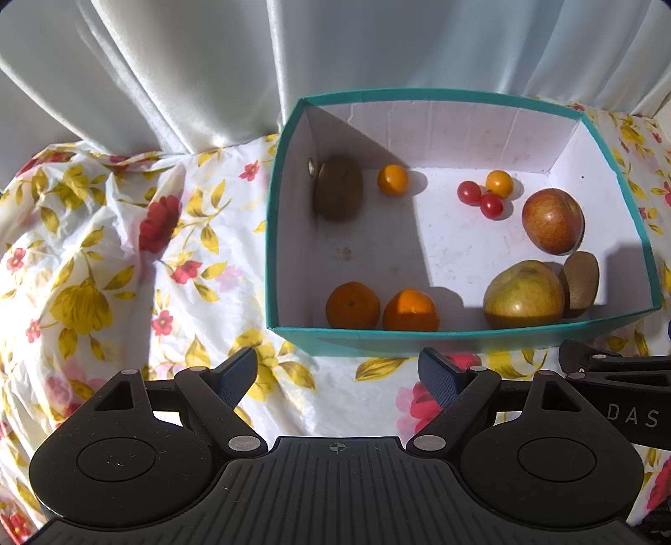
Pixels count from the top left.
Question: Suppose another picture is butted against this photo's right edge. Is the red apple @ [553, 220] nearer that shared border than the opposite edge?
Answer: yes

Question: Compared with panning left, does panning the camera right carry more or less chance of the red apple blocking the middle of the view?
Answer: more

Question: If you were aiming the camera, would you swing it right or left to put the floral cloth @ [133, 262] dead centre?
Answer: left

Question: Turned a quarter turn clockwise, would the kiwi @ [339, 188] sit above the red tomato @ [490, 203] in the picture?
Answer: yes

